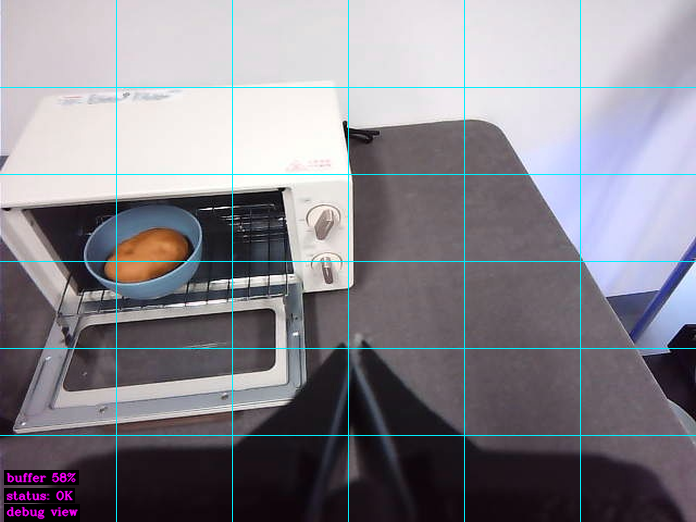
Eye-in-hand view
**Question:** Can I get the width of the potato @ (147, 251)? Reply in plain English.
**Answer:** Probably around 2.0 inches.

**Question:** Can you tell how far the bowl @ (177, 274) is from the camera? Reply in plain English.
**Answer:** It's about 20.2 inches away.

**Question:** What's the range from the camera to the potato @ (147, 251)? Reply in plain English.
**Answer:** Maybe 20.2 inches.

